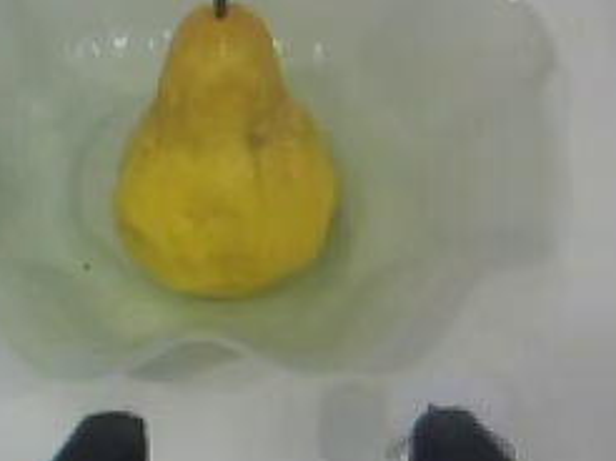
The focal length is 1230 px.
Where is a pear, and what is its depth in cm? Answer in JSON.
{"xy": [221, 156], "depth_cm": 34.5}
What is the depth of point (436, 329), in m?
0.387
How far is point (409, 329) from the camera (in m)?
0.387
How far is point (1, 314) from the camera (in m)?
0.331
